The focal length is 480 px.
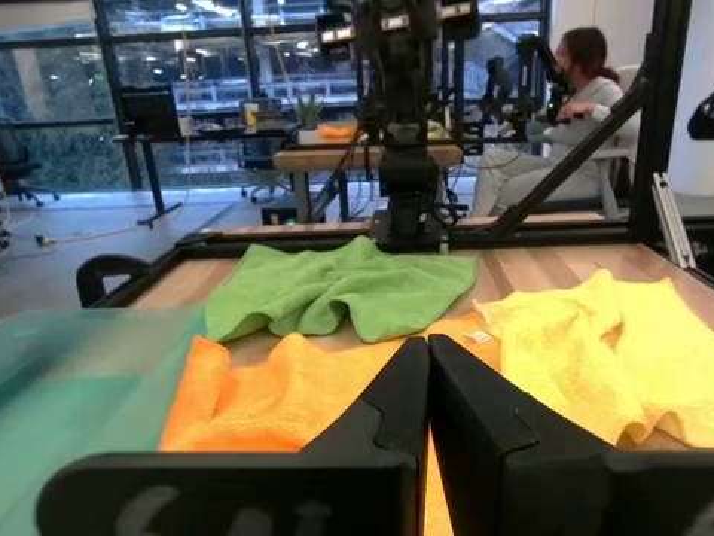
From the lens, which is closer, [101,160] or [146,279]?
[146,279]

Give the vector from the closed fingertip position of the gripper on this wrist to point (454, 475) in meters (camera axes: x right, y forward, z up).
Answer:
(0.001, -0.028, -0.015)

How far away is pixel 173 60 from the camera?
407.8cm

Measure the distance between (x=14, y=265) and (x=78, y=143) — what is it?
151.0 centimetres

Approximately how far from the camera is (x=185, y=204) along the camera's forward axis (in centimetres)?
446.2

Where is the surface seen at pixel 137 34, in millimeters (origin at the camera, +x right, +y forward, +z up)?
(-1804, 4044, 1919)

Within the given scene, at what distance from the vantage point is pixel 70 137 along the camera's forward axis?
4.436 metres

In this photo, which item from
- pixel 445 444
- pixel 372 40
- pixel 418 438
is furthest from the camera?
pixel 372 40

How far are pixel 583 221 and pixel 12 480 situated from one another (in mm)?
794

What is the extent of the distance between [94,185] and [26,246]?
97.6cm

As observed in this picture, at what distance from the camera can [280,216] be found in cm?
262.4

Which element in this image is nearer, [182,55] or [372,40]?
[372,40]

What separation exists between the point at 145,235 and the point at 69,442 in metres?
3.576

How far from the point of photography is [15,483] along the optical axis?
34.3cm

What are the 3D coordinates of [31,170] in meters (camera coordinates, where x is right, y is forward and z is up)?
(-2.917, 4.438, 0.875)

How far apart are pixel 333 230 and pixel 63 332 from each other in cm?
46.3

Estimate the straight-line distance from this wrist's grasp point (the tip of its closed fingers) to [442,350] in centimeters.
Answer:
1.4

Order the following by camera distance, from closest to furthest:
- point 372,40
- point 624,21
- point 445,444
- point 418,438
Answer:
point 418,438
point 445,444
point 372,40
point 624,21

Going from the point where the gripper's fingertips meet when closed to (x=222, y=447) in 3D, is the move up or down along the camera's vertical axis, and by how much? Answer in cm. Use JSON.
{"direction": "down", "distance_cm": 9.8}

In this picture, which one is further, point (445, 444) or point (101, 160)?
point (101, 160)

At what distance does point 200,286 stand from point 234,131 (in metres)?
3.033

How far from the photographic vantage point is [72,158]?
450.5 cm

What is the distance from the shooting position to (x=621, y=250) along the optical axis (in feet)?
2.256

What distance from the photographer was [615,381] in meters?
0.359

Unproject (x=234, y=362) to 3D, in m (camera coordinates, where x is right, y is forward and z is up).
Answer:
(-0.118, 0.472, -0.092)

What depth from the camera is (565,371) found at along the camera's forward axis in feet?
1.335

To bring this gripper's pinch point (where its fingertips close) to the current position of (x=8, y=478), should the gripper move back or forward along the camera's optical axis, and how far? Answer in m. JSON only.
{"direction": "forward", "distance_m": 0.238}
